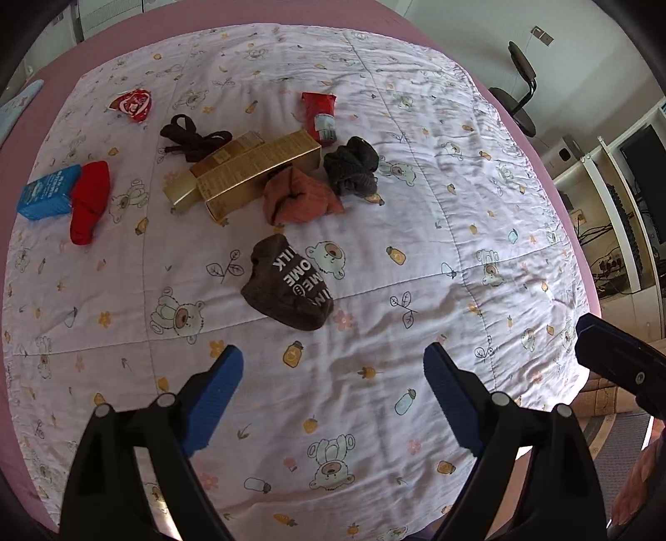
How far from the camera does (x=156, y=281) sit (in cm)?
20.4

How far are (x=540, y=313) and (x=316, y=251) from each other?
344 mm

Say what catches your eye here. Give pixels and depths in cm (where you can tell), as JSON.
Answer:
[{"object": "white printed quilt", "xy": [416, 258], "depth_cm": 27.0}, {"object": "orange sock", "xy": [300, 198], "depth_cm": 21.4}, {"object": "chair", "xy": [523, 63]}, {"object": "red sock", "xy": [90, 202]}, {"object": "blue box", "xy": [48, 196]}, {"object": "red wrapper", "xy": [319, 110], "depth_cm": 27.6}]

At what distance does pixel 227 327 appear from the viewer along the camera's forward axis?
0.209 m

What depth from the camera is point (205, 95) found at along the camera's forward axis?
0.274m

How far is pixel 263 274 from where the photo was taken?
203 millimetres

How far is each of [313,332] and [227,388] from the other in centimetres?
13.6

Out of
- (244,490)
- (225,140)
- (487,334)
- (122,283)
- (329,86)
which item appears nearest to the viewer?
(244,490)

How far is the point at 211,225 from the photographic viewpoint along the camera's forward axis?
0.231m

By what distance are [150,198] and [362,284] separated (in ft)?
0.832

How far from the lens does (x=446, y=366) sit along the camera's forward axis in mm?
92

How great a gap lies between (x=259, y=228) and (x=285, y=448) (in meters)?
0.207

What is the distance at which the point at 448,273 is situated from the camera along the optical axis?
0.277 metres

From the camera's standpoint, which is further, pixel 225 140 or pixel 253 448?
pixel 225 140

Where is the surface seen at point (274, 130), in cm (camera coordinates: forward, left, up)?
(27.2, 7.2, 18.5)

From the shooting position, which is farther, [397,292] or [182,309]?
[397,292]

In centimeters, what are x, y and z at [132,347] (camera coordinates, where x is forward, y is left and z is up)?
(18.0, 19.0, -6.4)

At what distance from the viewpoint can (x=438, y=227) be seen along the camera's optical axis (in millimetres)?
289
